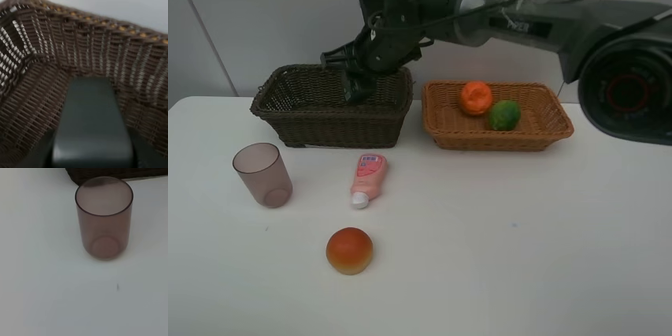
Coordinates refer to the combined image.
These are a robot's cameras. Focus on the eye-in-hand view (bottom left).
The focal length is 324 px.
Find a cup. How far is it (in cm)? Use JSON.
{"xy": [103, 217], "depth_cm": 35.7}
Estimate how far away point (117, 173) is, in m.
0.51
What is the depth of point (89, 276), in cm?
42.1
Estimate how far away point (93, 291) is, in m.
0.41
